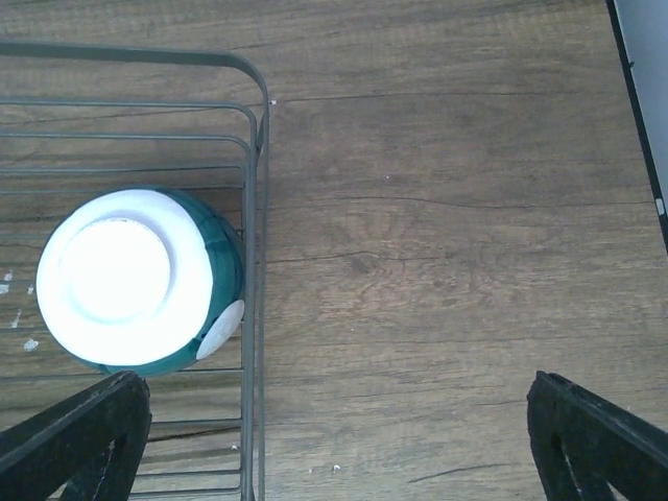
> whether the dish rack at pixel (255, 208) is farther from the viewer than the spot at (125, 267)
yes
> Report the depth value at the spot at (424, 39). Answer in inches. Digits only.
13.2
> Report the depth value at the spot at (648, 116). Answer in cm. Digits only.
35.3
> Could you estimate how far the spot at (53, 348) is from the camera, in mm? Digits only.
269
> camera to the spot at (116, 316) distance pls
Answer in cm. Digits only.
19.8
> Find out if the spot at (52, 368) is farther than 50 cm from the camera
no
